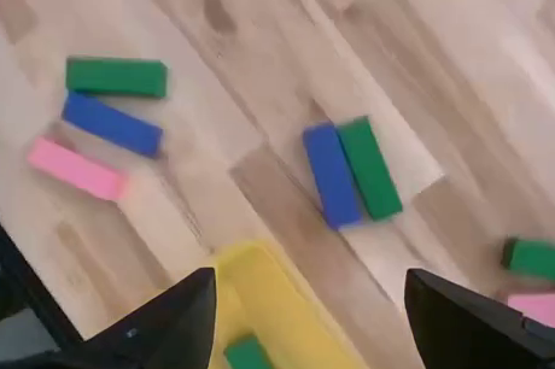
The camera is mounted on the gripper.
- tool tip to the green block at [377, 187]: 0.19 m
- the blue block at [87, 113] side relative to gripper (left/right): Left
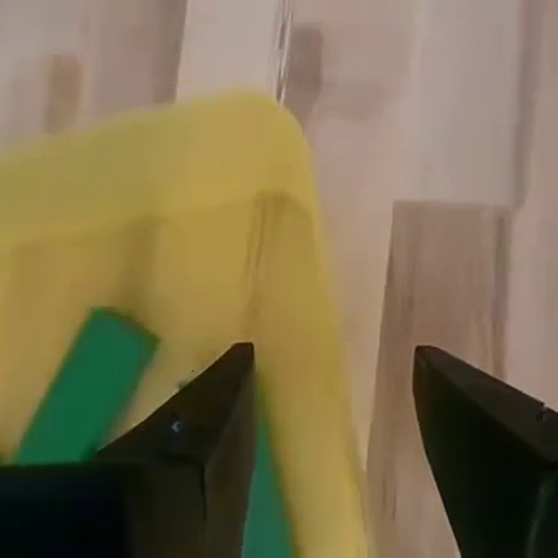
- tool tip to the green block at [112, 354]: 0.11 m
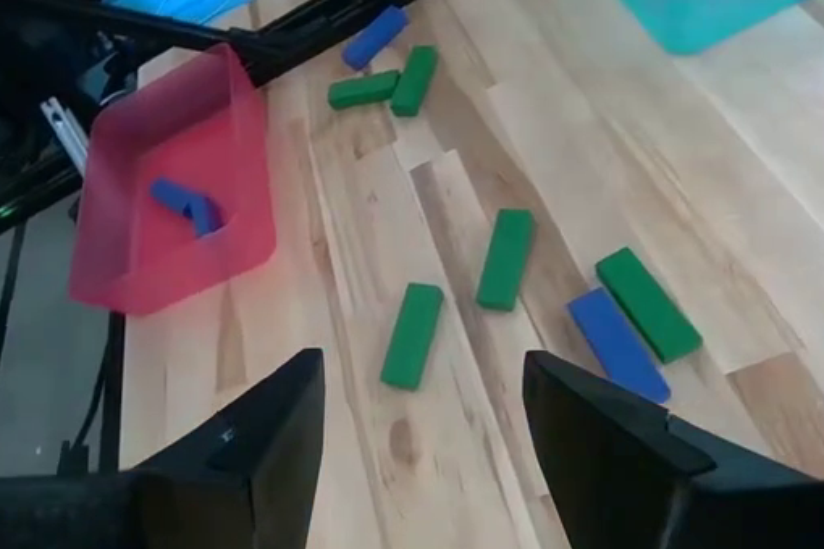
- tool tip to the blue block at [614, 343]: 0.24 m
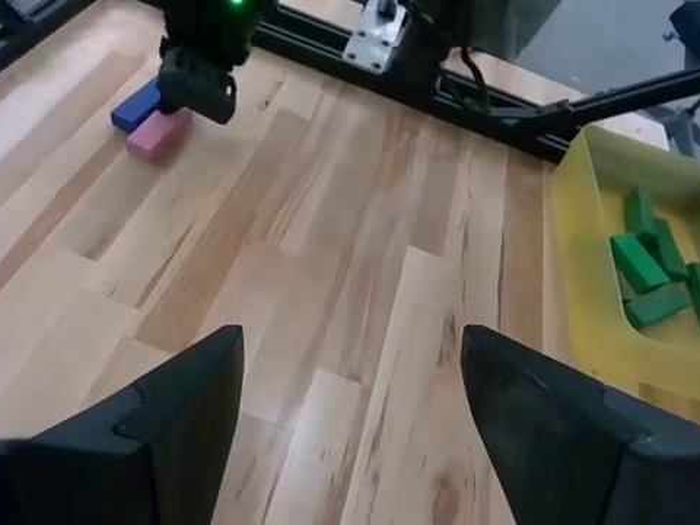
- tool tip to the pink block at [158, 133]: 0.37 m
